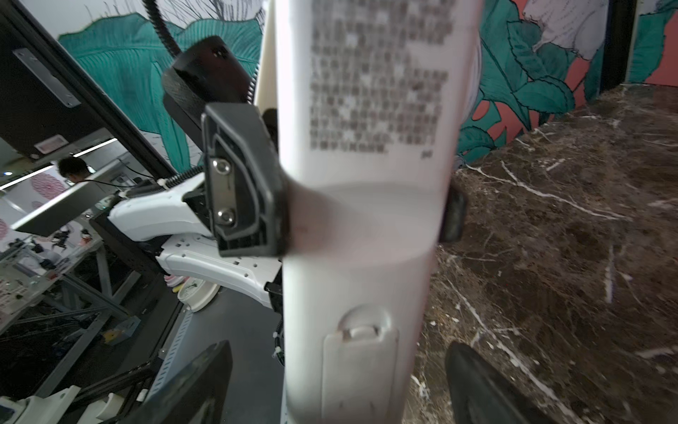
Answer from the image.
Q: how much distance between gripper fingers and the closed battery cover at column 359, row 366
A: 1.9 cm
